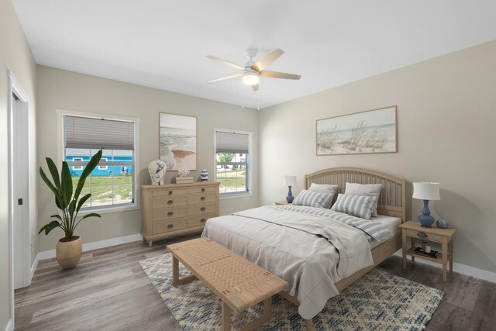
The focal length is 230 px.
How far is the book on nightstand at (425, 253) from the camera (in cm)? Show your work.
Edges: (414, 250), (438, 255)
True size ~ 31.1 cm
Size in the image = sqrt((438 - 414)**2 + (255 - 250)**2) = 25 px
Depth = focal length * true size / size in the image = 230 * 31.1 / 25 = 286.1 cm
